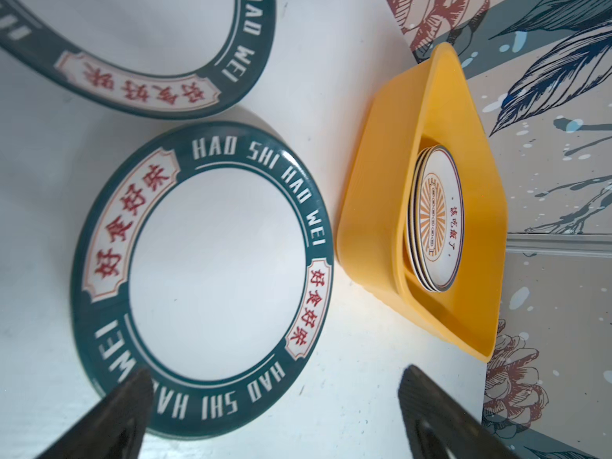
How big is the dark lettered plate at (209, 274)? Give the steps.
Real span ≈ 17.2 cm
Edges: (194, 125), (210, 436)
Span in the image = √((210 - 194)² + (436 - 125)²) = 311 px
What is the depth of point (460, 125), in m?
0.335
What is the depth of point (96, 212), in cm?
11.9
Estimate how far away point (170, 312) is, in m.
0.159
